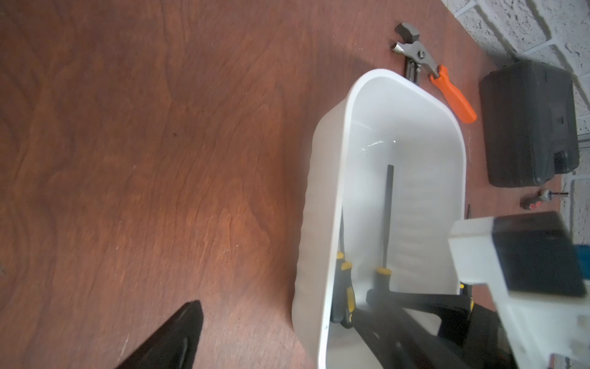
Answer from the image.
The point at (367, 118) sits 23.1 centimetres from the camera.
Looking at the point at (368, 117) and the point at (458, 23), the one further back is the point at (458, 23).
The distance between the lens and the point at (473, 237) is 13.0 centimetres.
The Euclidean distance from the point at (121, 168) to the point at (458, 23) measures 54.1 centimetres.
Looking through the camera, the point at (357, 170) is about 23.7 centimetres away.
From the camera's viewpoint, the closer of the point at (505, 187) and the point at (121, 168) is the point at (121, 168).
